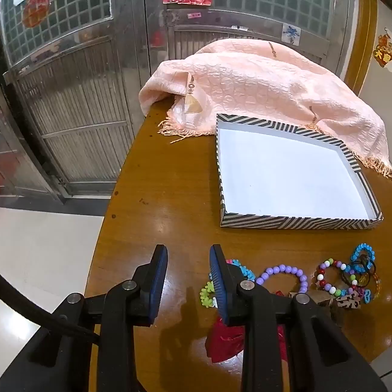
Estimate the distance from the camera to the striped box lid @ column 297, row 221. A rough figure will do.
21 cm.
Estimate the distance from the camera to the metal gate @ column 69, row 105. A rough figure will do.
67 cm.
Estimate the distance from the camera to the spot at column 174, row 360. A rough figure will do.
14 cm.
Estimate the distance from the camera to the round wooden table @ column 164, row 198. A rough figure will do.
26 cm.
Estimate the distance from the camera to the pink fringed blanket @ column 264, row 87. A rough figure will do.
35 cm.
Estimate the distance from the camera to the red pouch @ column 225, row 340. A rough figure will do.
14 cm.
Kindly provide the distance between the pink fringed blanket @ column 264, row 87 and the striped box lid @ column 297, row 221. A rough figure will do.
31 cm.
